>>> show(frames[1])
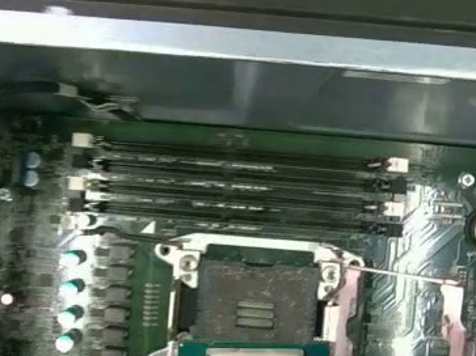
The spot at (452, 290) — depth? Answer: Approximately 262 mm.
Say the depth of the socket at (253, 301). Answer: Approximately 256 mm.
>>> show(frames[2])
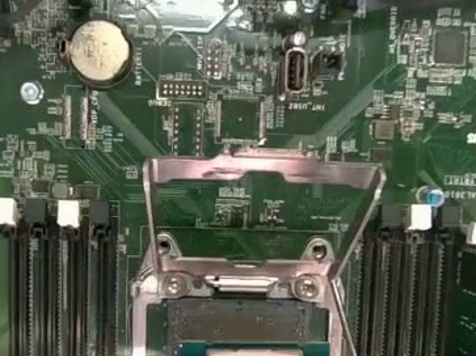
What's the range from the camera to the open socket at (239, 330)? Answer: Approximately 181 mm.
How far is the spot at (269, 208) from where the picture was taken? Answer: Approximately 189 mm.
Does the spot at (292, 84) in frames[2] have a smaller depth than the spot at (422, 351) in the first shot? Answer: Yep.
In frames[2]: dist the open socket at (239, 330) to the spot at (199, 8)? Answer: Approximately 115 mm.
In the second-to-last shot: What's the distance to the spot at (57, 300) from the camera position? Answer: Approximately 257 mm.
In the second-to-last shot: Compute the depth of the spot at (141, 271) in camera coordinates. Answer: Approximately 259 mm.
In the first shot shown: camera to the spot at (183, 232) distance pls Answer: Approximately 260 mm.
